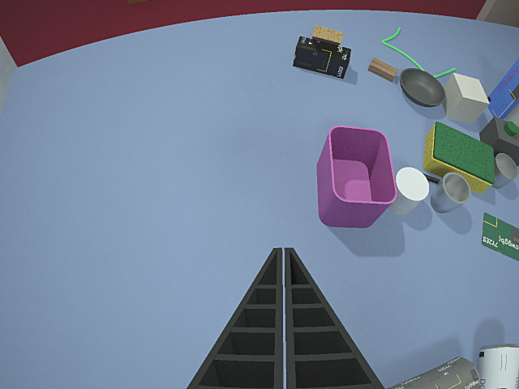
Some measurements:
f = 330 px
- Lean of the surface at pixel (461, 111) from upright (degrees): 0 degrees
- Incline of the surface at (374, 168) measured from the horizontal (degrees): 90 degrees
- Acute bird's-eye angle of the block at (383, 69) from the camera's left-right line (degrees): 30 degrees
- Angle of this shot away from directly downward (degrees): 26 degrees
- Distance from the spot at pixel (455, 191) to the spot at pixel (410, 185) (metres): 0.086 meters
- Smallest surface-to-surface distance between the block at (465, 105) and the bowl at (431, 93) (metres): 0.004 meters
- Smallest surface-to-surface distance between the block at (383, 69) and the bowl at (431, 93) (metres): 0.009 meters
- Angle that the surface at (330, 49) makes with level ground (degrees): 0 degrees
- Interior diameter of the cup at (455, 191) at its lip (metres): 0.039 meters
